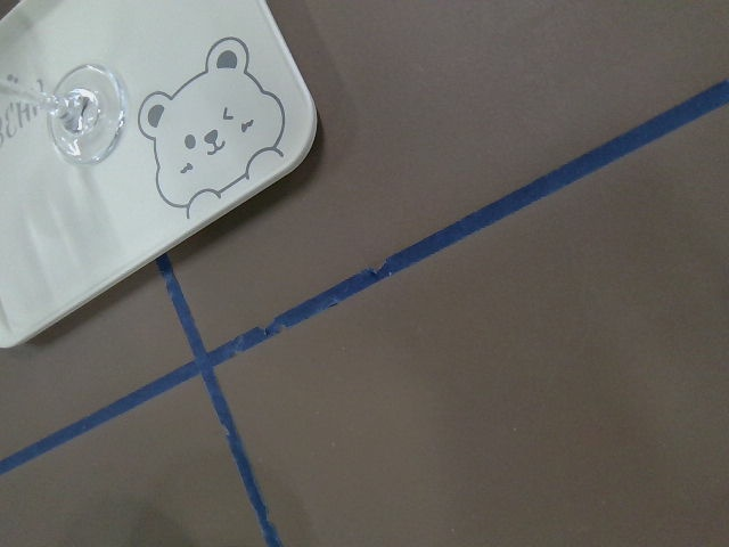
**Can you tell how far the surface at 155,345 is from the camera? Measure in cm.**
approximately 35.3 centimeters

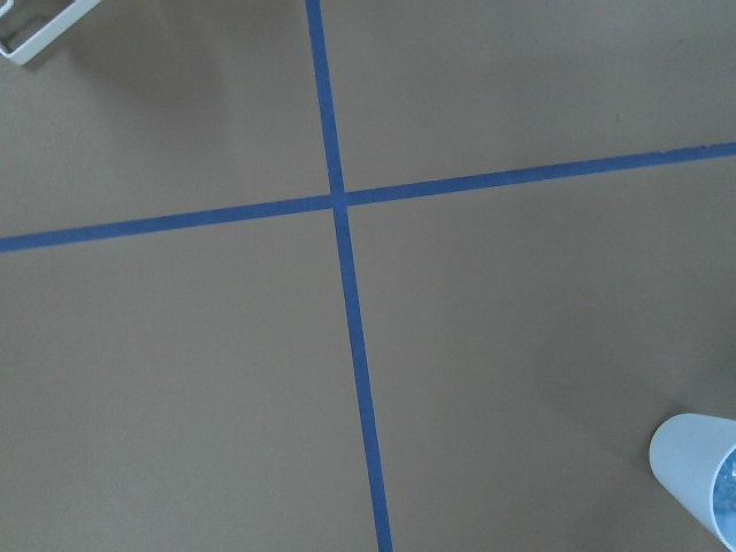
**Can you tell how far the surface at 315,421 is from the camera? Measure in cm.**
approximately 37.6 centimeters

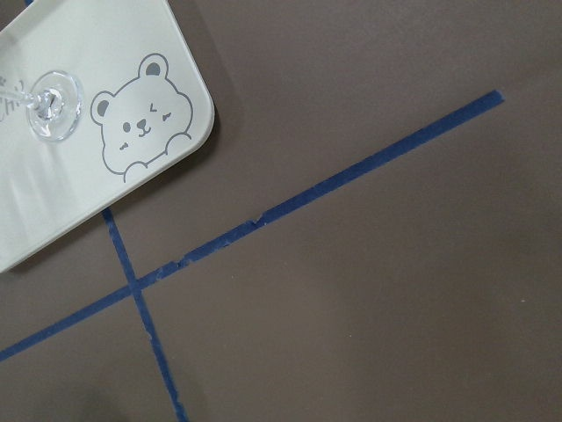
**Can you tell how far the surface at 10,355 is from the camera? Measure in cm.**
approximately 41.4 centimeters

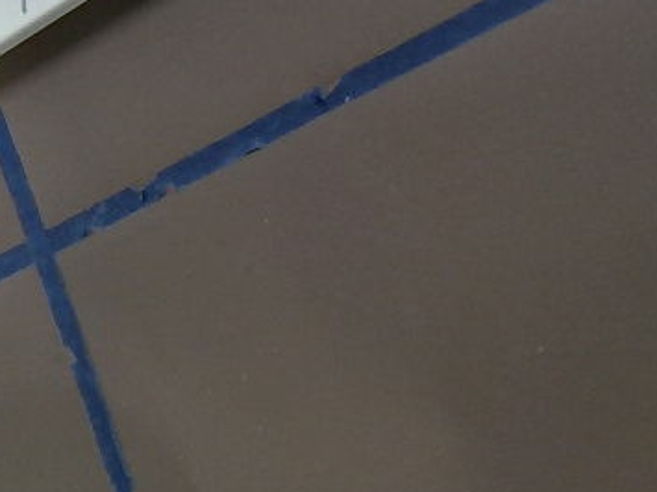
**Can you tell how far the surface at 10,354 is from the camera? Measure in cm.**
approximately 34.2 centimeters

